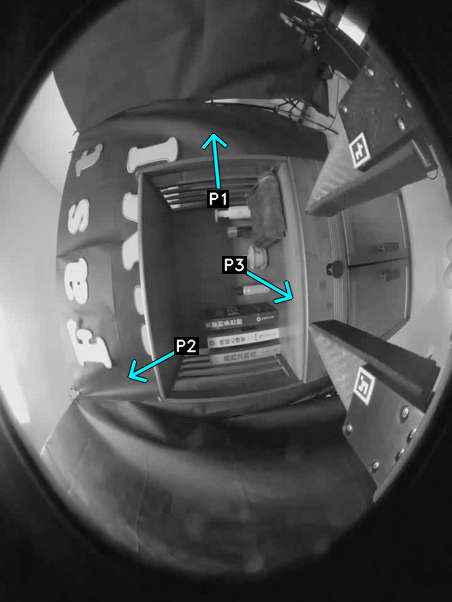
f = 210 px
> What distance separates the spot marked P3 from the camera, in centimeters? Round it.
50 cm
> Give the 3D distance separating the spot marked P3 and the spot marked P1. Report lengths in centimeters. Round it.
86 cm
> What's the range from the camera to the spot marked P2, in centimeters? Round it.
91 cm
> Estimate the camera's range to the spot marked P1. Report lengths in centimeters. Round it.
75 cm
